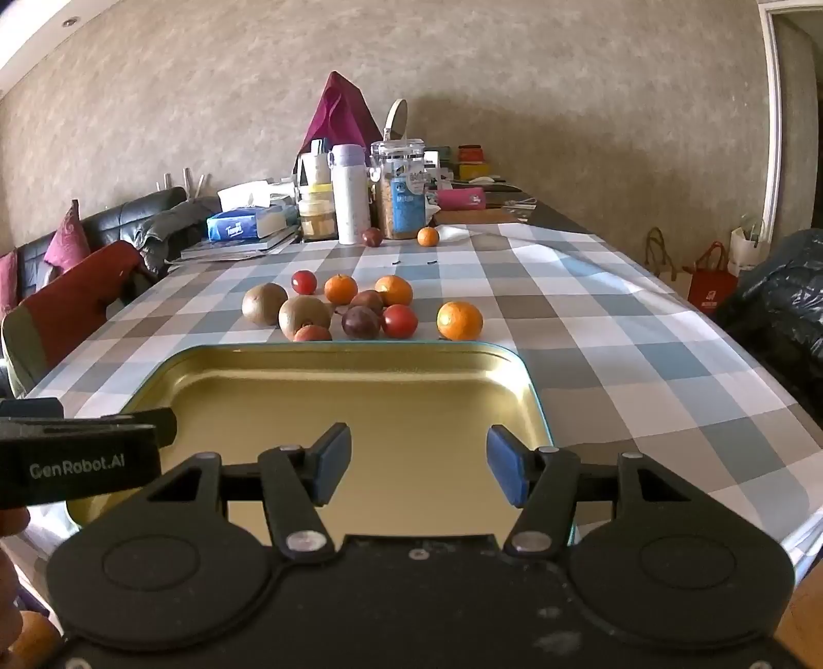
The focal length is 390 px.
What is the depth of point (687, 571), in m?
0.04
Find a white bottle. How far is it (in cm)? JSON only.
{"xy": [347, 159], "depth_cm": 64.6}
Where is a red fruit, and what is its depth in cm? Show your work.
Position in the image: (398, 317)
Edges: (382, 321), (417, 321)
Size in pixels = 417 - 382 = 35 px
True size ≈ 3.4 cm
Depth = focal length × true size / size in pixels = 390 × 3.4 / 35 = 37.9 cm
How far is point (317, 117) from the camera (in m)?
1.01
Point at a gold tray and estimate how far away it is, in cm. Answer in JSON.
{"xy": [418, 405], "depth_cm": 29.3}
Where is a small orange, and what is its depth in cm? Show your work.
Position in the image: (458, 319)
Edges: (436, 321), (483, 321)
Size in pixels = 483 - 436 = 47 px
True size ≈ 4.4 cm
Depth = focal length × true size / size in pixels = 390 × 4.4 / 47 = 36.5 cm
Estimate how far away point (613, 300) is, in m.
0.45
